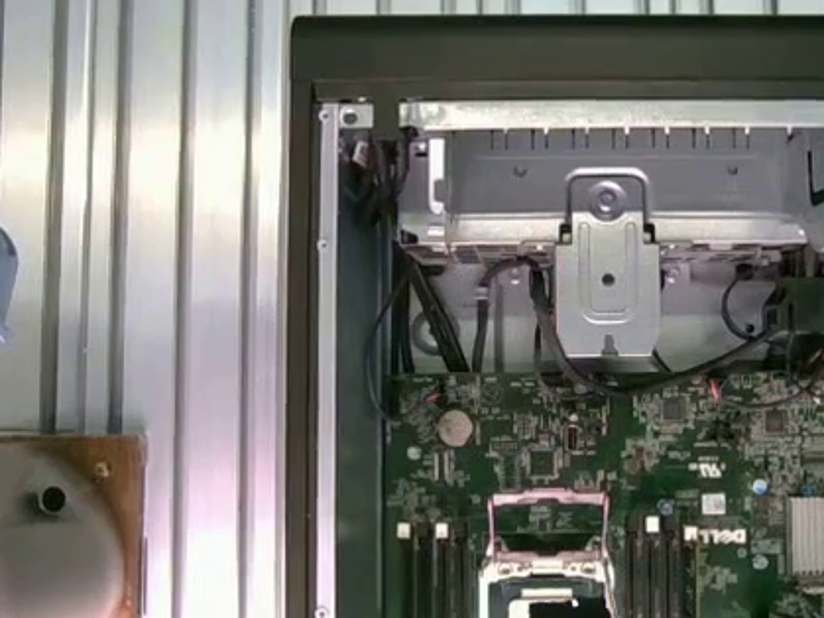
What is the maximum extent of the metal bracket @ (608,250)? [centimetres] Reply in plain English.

Looks like 9 centimeters.

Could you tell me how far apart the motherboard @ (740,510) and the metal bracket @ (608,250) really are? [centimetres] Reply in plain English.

Around 18 centimeters, point to point.

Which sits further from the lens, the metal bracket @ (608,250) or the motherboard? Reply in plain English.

The more distant is the motherboard.

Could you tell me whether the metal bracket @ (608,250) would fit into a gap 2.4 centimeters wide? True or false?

false

